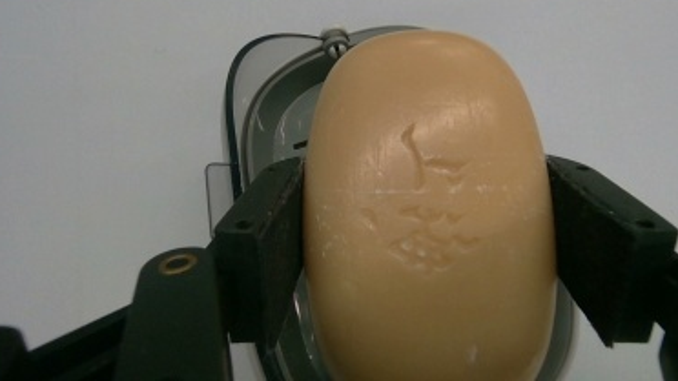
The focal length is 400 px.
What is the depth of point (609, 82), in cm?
19.3
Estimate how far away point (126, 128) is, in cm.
18.0
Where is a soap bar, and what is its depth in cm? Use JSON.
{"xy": [431, 245], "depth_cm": 7.7}
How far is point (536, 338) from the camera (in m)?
0.080
